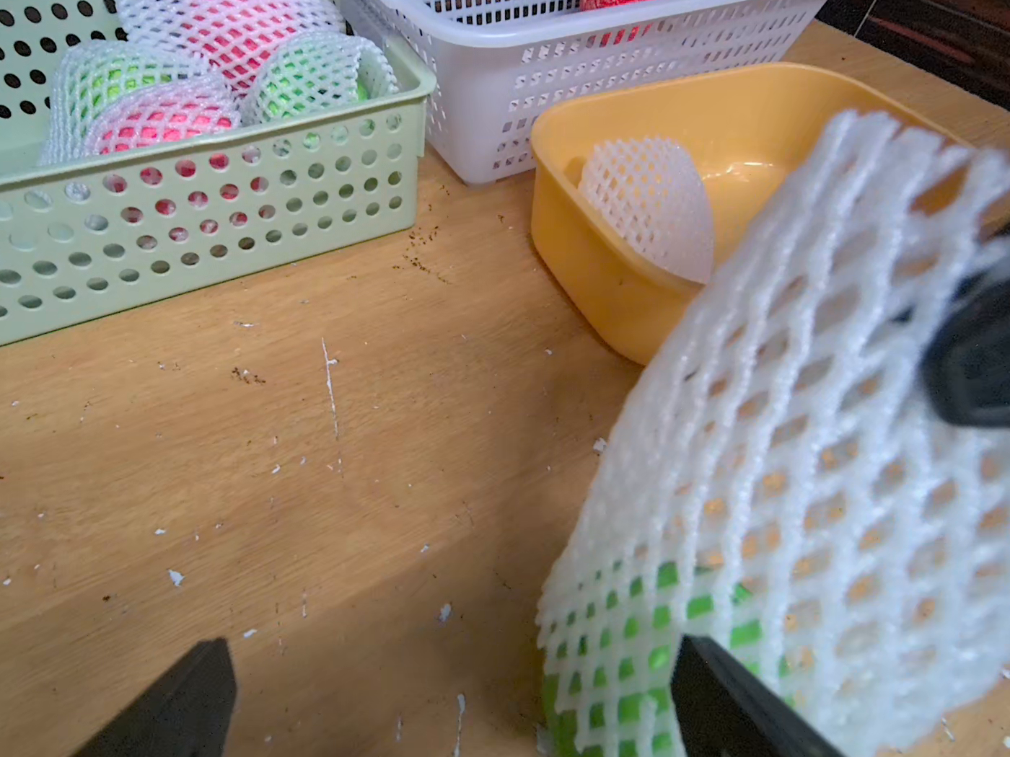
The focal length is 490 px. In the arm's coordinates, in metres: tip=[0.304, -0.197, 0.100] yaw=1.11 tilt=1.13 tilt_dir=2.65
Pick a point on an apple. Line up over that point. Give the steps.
Apple: at (627, 693)
Going straight down, the gripper lands at: (429, 721)
Gap right in the image ≈ 0.047 m
Gap up in the image ≈ -0.001 m
Image right, in the arm's axes = (cos(yaw), sin(yaw)) = (cos(1.11), sin(1.11)) = (0.445, 0.896)
Image up, in the arm's axes = (-sin(yaw), cos(yaw)) = (-0.896, 0.445)
Move = gap right · image right + gap up · image up = 0.047 · (0.445, 0.896) + (-0.001) · (-0.896, 0.445) = (0.022, 0.042) m
Target = tip + move = (0.304, -0.197) + (0.022, 0.042) = (0.326, -0.155) m
Distance to move = √(0.022² + 0.042²) = 0.047 m
Already lined up (within 0.02 m)? 0.047 ≥ 0.02, so no
